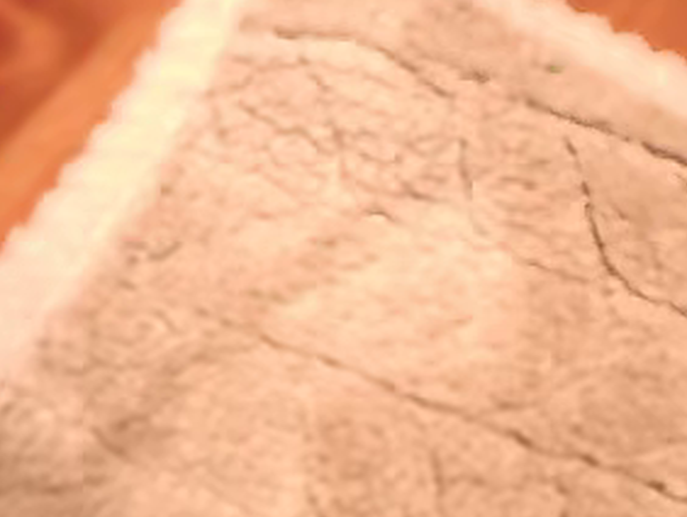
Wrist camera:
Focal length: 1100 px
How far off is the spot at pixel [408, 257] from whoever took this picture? 16.8 centimeters
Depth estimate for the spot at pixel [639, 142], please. 17.3 centimeters
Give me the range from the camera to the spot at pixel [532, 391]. 15.8 centimeters
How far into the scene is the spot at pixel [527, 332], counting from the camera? 16.2 centimeters
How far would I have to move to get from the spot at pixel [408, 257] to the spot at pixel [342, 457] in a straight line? 3.3 centimeters
